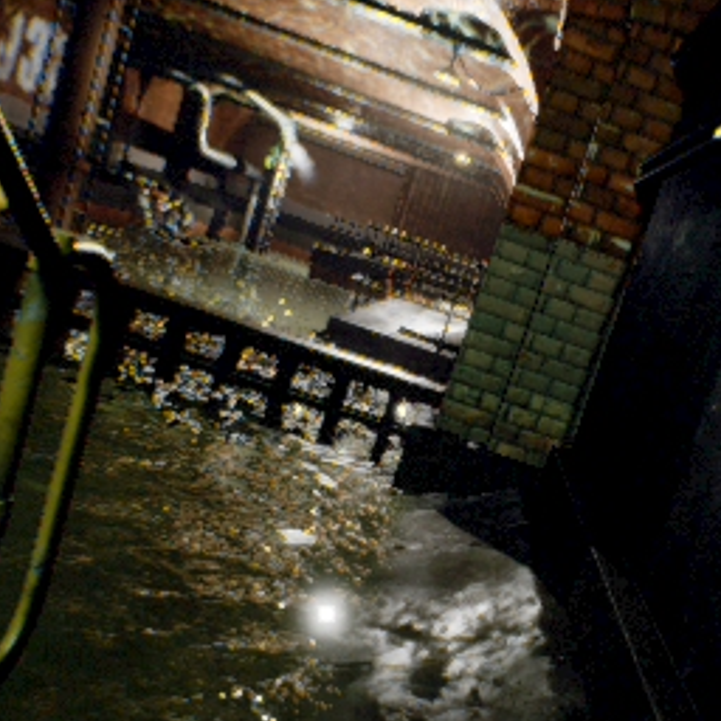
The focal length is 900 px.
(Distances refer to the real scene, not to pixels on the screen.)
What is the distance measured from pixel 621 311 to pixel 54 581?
2745 millimetres

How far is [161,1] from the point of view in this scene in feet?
78.0

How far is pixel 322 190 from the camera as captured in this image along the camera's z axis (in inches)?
1956

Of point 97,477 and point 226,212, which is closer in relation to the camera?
point 97,477

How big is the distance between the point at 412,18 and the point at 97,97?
10.8m

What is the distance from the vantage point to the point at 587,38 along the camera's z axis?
172 inches

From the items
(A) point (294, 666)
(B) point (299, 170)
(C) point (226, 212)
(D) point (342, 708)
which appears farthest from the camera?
(B) point (299, 170)

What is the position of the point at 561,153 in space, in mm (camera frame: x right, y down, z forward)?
(1004, -1000, 4439)

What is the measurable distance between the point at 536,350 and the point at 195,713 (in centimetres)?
264

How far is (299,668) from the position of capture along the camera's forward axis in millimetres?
2558

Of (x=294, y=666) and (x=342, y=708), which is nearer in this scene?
(x=342, y=708)

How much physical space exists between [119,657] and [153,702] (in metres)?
0.24

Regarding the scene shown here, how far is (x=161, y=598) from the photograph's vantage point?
2914 millimetres

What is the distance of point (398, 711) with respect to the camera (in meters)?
2.25

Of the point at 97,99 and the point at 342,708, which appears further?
the point at 97,99

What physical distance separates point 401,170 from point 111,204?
17.5 m

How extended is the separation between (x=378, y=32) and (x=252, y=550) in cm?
1591

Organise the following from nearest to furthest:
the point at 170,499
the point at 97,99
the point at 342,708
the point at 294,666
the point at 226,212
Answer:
the point at 342,708 < the point at 294,666 < the point at 170,499 < the point at 97,99 < the point at 226,212

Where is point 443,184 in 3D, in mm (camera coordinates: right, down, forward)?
(3730, -7238, 38917)

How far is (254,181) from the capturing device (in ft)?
145

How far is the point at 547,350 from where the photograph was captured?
4377mm

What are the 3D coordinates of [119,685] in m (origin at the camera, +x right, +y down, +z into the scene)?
(-0.59, 0.83, 2.35)

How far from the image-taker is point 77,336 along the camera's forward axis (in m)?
6.53
